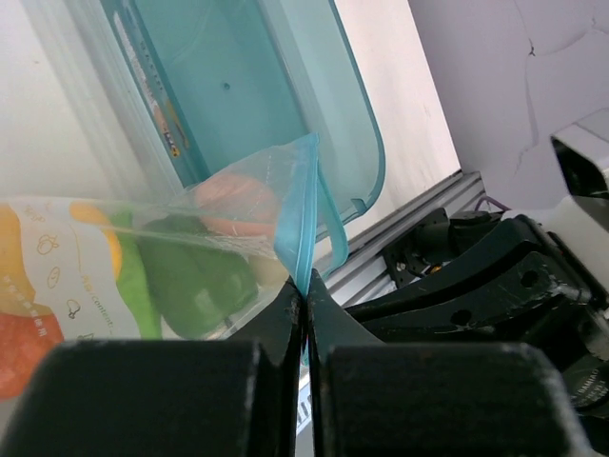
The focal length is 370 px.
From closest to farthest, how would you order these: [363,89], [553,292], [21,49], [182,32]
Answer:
[553,292]
[21,49]
[182,32]
[363,89]

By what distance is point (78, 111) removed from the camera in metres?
0.311

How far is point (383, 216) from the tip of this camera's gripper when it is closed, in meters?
0.434

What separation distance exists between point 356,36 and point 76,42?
16.09 inches

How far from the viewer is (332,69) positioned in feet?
1.504

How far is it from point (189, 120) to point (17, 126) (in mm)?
145

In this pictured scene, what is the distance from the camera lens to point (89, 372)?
33mm

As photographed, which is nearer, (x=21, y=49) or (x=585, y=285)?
(x=585, y=285)

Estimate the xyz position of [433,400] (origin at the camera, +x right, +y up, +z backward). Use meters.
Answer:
(0.011, -0.015, -0.032)

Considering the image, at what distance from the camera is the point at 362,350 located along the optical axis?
0.035 metres

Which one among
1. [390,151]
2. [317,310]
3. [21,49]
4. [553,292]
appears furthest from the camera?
[390,151]

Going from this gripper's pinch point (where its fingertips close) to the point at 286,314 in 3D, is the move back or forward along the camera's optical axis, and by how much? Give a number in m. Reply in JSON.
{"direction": "back", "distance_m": 0.051}

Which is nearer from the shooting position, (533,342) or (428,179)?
(533,342)

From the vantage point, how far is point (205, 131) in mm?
391

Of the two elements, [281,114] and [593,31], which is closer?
[281,114]

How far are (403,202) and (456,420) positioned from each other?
0.598 metres

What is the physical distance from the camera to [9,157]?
0.276 m

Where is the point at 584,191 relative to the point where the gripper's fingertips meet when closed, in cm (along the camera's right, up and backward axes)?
(13.7, 3.7, -3.0)

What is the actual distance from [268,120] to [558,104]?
56.0cm

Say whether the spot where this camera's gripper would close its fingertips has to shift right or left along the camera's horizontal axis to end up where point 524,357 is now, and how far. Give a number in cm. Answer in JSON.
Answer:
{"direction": "right", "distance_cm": 2.2}

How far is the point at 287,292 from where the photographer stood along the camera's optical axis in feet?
0.386

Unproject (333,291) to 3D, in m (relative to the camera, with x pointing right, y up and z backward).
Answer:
(0.033, -0.076, -0.471)

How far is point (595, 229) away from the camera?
0.522ft

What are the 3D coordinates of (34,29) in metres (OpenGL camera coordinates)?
(-0.221, 0.163, -0.298)

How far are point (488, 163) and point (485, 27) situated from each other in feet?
0.865

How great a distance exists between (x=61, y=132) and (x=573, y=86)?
30.51 inches

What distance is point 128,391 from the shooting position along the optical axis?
0.032 meters
